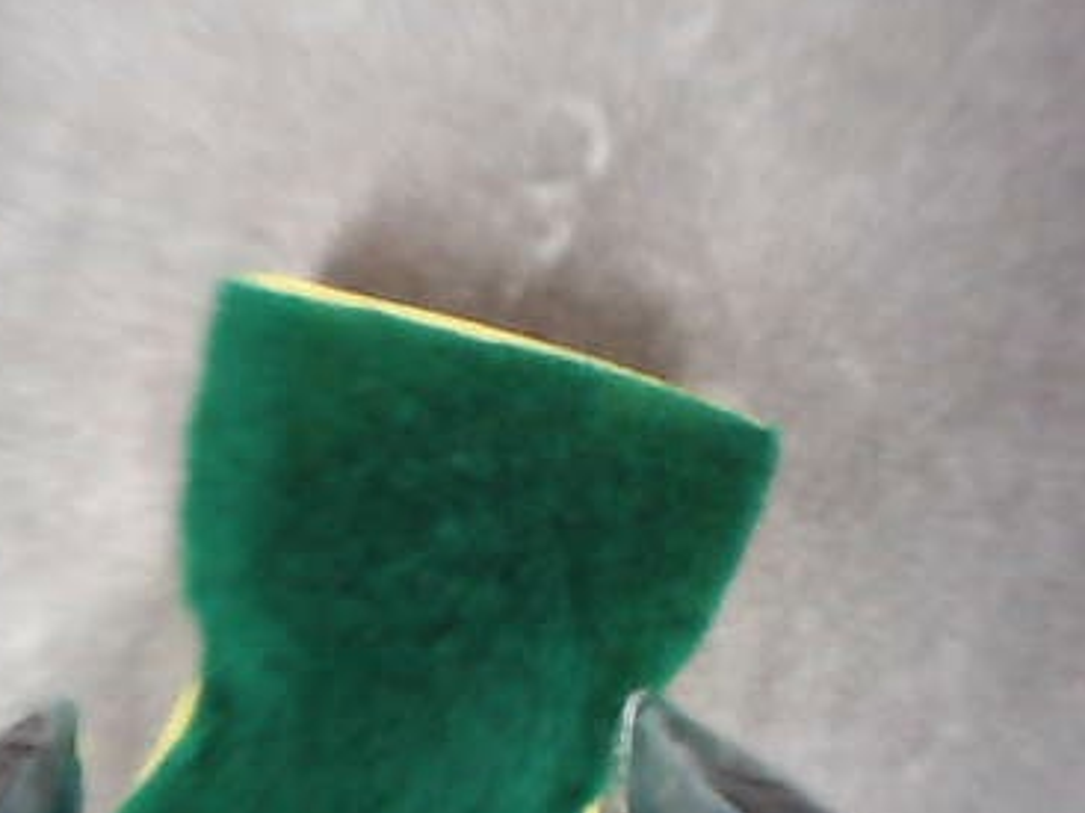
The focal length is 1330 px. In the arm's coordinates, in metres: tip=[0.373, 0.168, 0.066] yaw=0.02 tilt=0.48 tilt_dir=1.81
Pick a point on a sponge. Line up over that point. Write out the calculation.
Sponge: at (462, 533)
Where the gripper would land: (374, 718)
Error right in the image ~ 0.009 m
Error up in the image ~ 0.022 m
Image right, in the arm's axes = (cos(yaw), sin(yaw)) = (cos(0.02), sin(0.02)) = (1.000, 0.020)
Image up, in the arm's axes = (-sin(yaw), cos(yaw)) = (-0.020, 1.000)
Move = error right * image right + error up * image up = 0.009 * (1.000, 0.020) + 0.022 * (-0.020, 1.000) = (0.009, 0.022) m
New position = tip + move = (0.373, 0.168) + (0.009, 0.022) = (0.382, 0.190) m
Length of the move = sqrt(0.009**2 + 0.022**2) = 0.024 m
Lined up before moving (within 0.02 m)? 0.024 >= 0.02, so no
